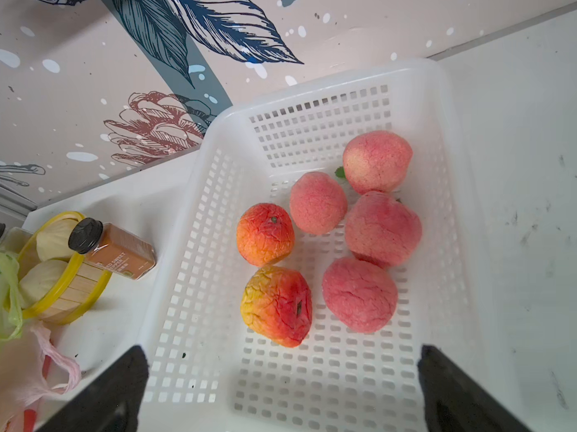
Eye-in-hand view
Is the target, the white basket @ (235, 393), left or right of where the fingers are?
Answer:
The white basket lies to the gripper's left.
How far from the camera would you say the peach @ (277, 295) is?
Answer:
The distance between the camera and the peach @ (277, 295) comes out to 24.9 centimetres.
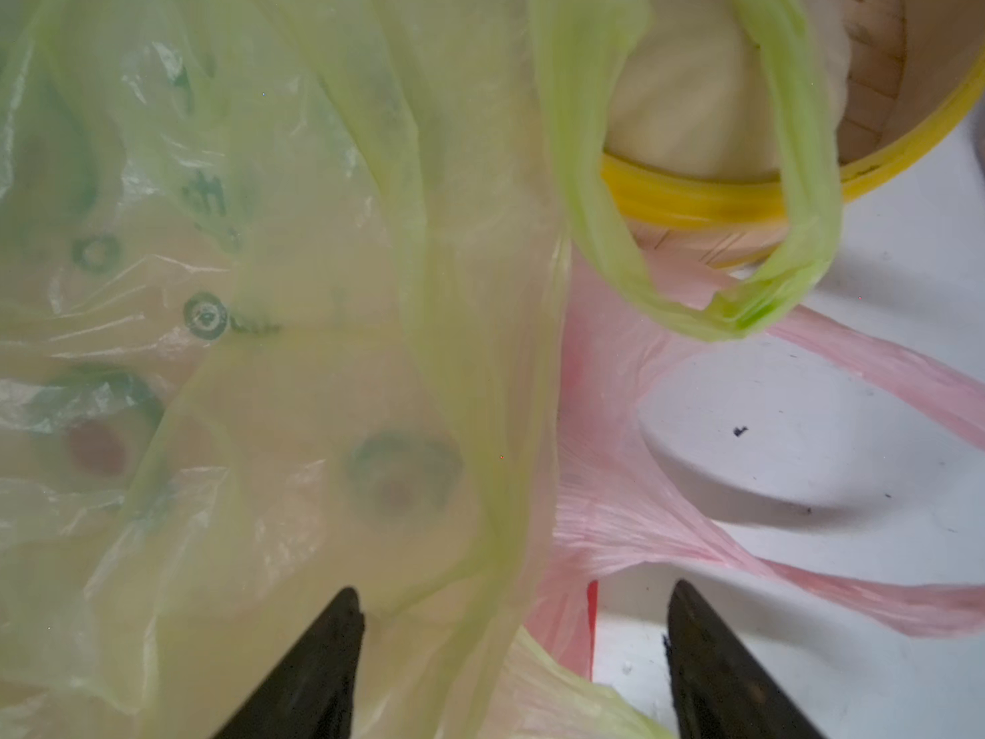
Is the target, the bag @ (626, 520), left or right of where the fingers are?
Answer:
The bag @ (626, 520) lies to the gripper's right.
How far from the camera would you say the bag @ (626, 520) is?
Answer:
The distance between the camera and the bag @ (626, 520) comes out to 15.2 centimetres.
